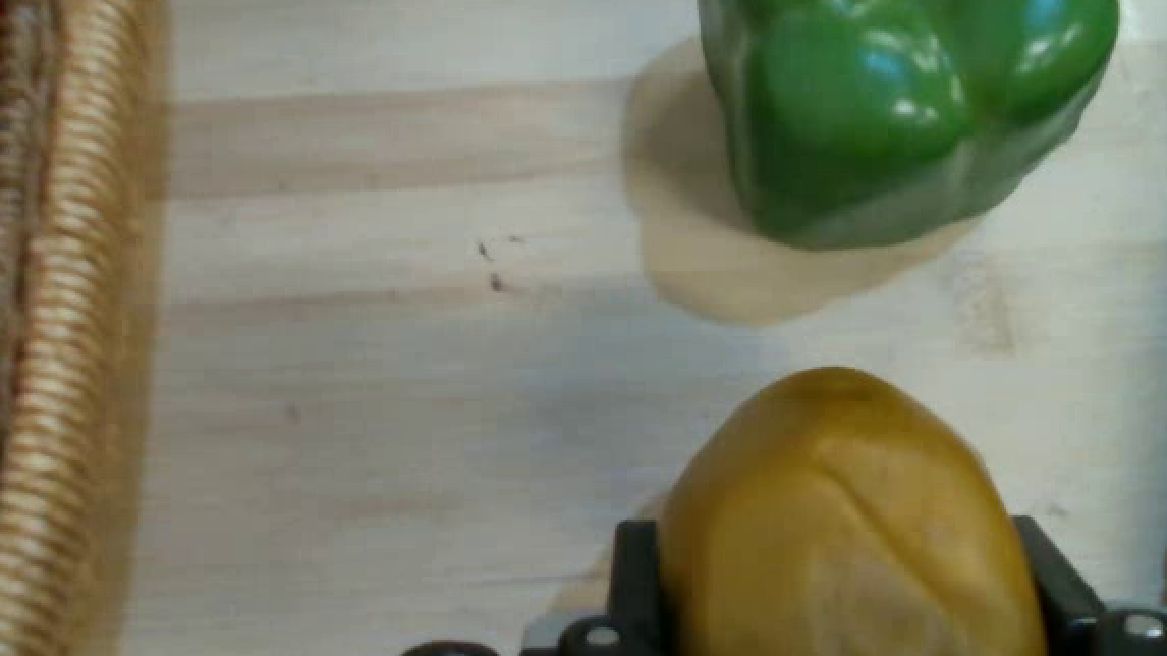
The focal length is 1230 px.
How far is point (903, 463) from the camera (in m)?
0.160
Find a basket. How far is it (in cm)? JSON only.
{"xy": [45, 261], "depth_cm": 22.4}
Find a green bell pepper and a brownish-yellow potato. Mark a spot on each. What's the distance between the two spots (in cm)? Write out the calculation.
Green bell pepper: pixel (909, 33), depth ≈ 19.0 cm
Brownish-yellow potato: pixel (850, 587), depth ≈ 14.7 cm
Difference in the image plane ≈ 7.9 cm
Depth difference = 19.0 − 14.7 = 4.3 cm
Distance = √(difference in the image plane² + depth difference²) = √(7.9² + 4.3²) = 9.0 cm
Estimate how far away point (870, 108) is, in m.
0.190
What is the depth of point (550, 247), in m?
0.253
